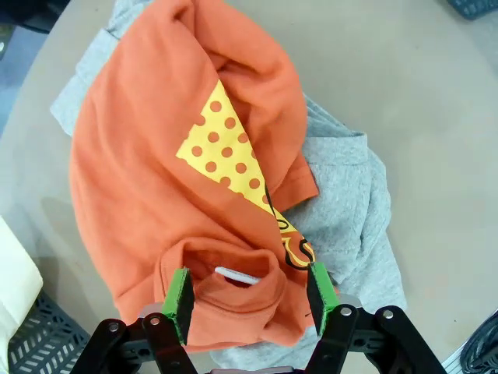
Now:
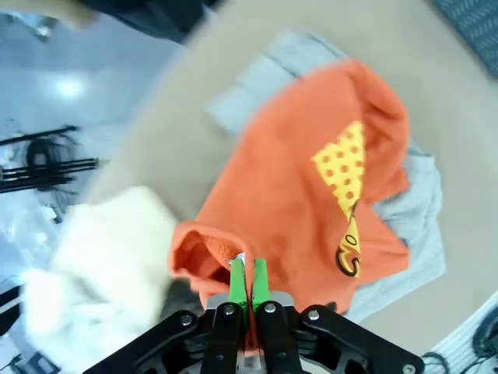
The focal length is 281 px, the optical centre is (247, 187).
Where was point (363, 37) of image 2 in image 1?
out of view
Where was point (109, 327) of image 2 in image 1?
out of view
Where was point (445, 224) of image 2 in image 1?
[403, 242]
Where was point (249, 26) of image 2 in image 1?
out of view
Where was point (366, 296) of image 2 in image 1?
[280, 350]
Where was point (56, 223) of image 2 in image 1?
hidden
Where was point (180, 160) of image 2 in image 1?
[41, 175]
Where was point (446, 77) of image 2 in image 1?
[382, 15]
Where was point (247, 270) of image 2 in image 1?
moved
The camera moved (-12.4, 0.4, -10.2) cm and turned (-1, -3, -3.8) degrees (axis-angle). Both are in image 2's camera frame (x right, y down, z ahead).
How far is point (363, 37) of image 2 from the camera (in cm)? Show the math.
Same point in image 1: out of view, so can't triangulate
Depth: about 28.8 cm
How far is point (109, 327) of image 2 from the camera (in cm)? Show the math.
Same point in image 1: out of view, so can't triangulate
Depth: about 25.9 cm
